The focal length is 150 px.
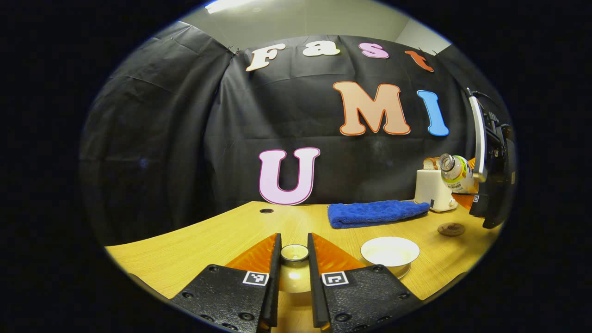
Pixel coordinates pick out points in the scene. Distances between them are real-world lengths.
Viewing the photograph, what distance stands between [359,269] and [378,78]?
34.58 inches

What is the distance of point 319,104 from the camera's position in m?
0.647

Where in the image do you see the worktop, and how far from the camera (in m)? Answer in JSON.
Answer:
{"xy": [194, 240], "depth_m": 0.236}

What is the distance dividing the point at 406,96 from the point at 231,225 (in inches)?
38.55

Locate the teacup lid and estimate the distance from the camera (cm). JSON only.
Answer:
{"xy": [294, 252], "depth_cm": 11.3}

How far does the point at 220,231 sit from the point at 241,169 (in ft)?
1.318

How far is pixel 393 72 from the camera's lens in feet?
1.701

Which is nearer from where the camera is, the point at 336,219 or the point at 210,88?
the point at 336,219

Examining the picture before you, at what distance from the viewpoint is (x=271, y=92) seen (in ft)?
2.269

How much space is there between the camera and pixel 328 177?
64.5 centimetres

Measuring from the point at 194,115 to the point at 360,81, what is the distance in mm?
817

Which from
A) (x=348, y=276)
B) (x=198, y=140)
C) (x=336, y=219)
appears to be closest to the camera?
(x=348, y=276)

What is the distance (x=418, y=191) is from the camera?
0.451m

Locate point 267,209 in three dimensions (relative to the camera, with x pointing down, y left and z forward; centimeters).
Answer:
(18.4, 11.0, 55.7)

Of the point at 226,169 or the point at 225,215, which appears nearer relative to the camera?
the point at 225,215

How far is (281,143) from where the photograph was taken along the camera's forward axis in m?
0.693

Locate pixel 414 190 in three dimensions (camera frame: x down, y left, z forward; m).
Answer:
(0.116, -0.562, 0.528)

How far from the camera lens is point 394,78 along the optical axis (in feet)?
1.716

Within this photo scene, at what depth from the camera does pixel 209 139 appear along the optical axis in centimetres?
56.3
